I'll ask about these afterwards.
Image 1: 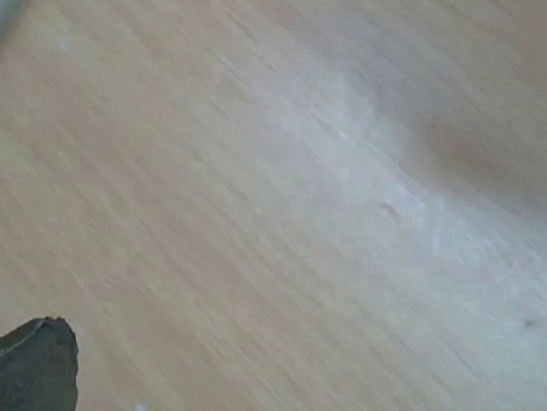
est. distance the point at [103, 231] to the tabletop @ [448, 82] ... 4.7 inches.
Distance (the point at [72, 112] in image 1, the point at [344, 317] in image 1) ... 3.9 inches.
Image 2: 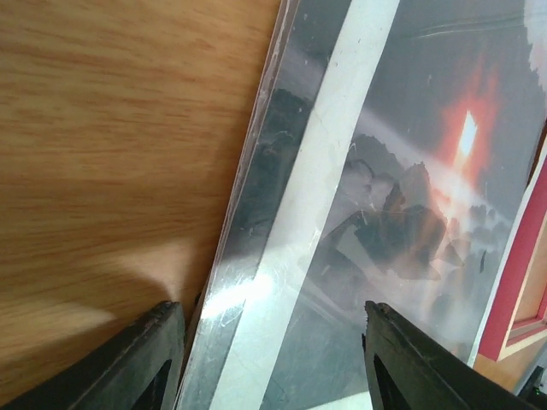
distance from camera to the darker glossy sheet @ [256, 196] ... 4.1 inches.
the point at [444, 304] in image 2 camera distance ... 9.2 inches.
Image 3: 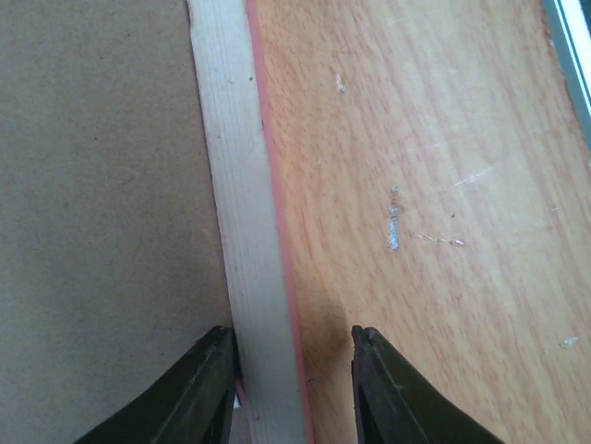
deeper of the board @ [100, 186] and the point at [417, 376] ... The board @ [100, 186].
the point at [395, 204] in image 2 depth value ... 6.3 inches.
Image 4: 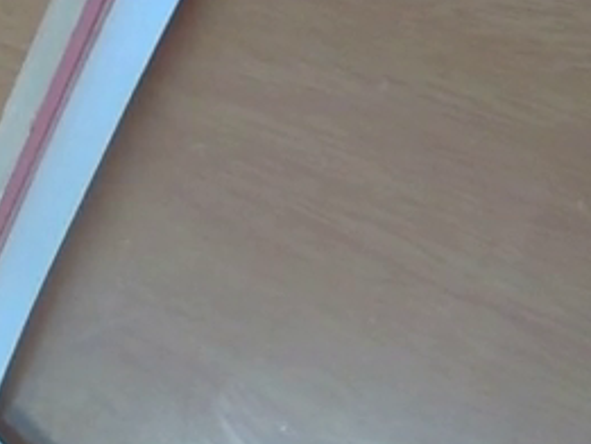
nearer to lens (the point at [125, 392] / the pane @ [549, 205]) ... The pane @ [549, 205].
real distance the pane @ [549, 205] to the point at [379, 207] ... 1.8 inches.
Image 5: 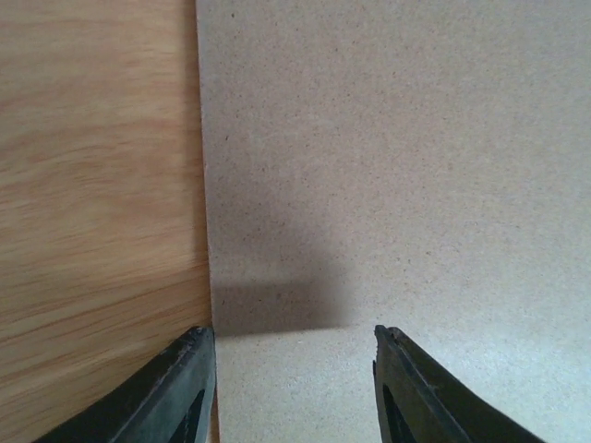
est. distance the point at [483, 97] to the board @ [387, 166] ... 1.9 inches.
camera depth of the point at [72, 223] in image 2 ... 2.9 inches.
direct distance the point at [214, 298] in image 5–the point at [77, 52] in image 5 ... 2.6 inches.
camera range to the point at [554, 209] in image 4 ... 8.2 inches.
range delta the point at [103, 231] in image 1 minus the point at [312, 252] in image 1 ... 1.9 inches.
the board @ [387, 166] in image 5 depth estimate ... 4.8 inches.
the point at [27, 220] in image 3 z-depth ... 4.2 inches.
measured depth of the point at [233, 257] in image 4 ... 10.1 inches.
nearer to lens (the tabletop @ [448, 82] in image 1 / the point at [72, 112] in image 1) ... The tabletop @ [448, 82] in image 1.
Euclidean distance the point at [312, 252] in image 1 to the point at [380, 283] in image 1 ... 0.7 inches.
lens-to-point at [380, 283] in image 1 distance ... 5.1 inches.
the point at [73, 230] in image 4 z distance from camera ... 11.4 inches.
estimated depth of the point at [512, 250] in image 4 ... 8.4 inches.
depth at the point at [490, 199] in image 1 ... 4.3 inches.
